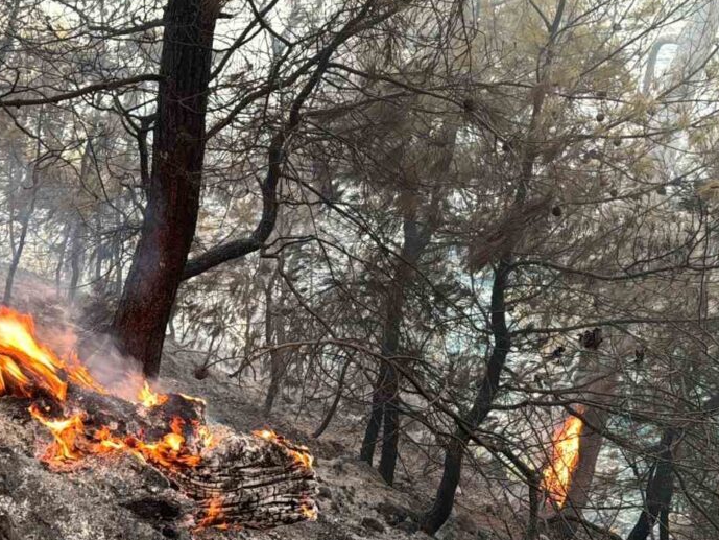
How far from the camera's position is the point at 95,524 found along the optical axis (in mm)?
3707

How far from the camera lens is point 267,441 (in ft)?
16.0

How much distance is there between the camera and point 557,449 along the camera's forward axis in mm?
5365

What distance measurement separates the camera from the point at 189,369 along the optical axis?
9463 mm

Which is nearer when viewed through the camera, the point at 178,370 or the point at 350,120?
the point at 350,120

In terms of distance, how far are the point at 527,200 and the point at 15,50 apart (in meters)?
3.95

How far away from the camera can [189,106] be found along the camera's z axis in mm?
4846

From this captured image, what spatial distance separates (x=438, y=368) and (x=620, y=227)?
186 cm

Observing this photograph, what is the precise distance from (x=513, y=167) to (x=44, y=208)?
36.2 ft

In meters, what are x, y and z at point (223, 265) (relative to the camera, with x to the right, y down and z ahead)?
(-1.56, -0.05, 8.06)

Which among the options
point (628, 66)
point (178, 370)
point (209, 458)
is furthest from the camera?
point (178, 370)

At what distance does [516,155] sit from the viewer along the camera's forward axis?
523 centimetres

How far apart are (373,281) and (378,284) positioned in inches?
7.8

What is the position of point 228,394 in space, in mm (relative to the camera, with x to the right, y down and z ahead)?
(-1743, 1643, 9332)

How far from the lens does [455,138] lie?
6522mm

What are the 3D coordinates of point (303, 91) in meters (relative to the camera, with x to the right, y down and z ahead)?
(-0.38, -1.19, 4.70)

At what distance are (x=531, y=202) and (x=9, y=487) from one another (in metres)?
4.18

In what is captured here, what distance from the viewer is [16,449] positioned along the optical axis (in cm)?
378

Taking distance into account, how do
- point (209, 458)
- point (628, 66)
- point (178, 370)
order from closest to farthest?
point (209, 458)
point (628, 66)
point (178, 370)

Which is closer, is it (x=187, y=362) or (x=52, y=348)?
(x=52, y=348)

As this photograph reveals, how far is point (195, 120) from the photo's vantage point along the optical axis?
499 cm

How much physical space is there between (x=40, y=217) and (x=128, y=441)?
471 inches
